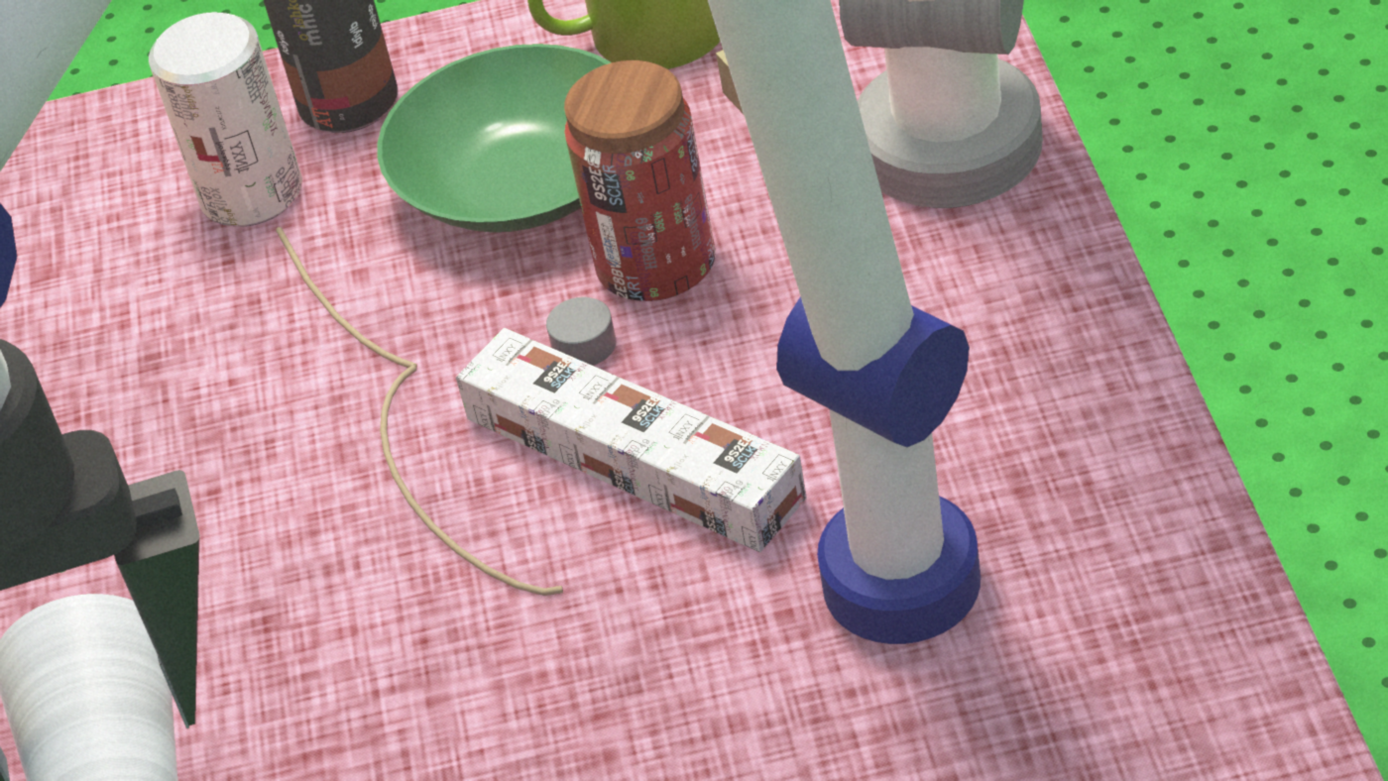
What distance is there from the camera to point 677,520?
1491 millimetres

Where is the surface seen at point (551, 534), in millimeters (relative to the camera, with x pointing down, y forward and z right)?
(78, 1497, -77)

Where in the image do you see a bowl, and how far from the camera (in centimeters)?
(488, 139), 172.8 centimeters

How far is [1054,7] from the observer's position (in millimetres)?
3055

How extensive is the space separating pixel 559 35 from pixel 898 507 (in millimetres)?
533

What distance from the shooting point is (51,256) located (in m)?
1.715

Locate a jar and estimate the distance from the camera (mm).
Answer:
(638, 180), 1538 mm

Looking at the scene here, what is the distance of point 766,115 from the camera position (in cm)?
115.4

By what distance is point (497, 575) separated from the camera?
147.7 cm

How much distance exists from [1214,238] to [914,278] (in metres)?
1.240

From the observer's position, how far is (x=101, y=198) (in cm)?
174.7

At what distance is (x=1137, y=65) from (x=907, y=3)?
4.839 feet

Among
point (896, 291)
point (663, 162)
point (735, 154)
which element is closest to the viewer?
point (896, 291)

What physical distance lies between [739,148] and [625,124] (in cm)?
18.6

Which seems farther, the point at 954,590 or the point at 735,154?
the point at 735,154

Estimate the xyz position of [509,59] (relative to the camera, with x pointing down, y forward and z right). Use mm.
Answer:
(-207, 1730, -116)

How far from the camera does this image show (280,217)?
67.34 inches

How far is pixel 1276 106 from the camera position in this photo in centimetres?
289.2

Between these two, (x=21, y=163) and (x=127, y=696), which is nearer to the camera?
(x=127, y=696)
